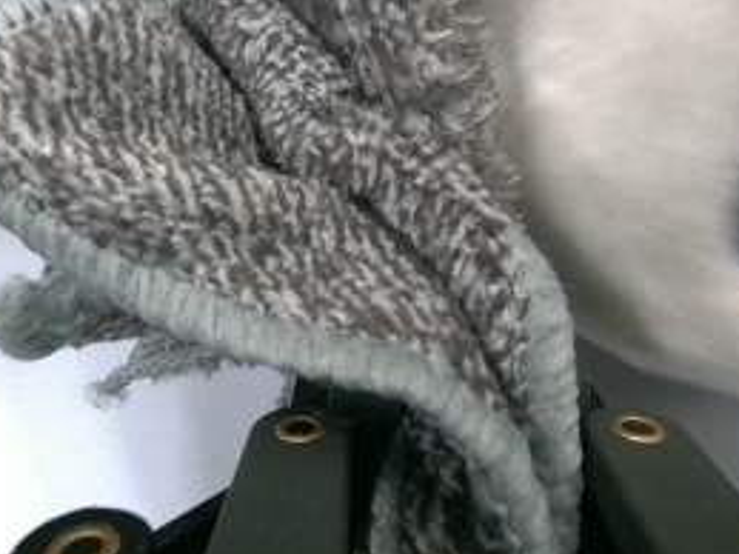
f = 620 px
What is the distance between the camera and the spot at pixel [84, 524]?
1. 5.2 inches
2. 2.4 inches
2.
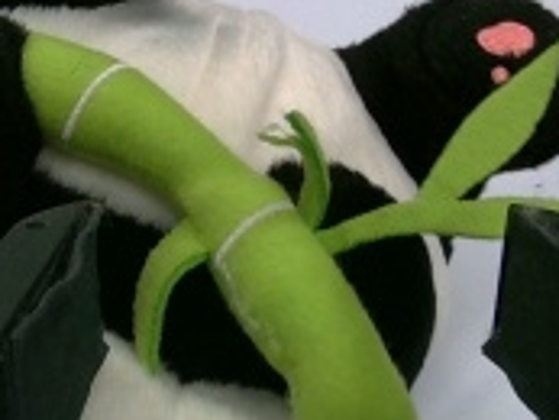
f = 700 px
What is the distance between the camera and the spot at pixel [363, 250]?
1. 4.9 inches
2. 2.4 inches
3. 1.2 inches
1.
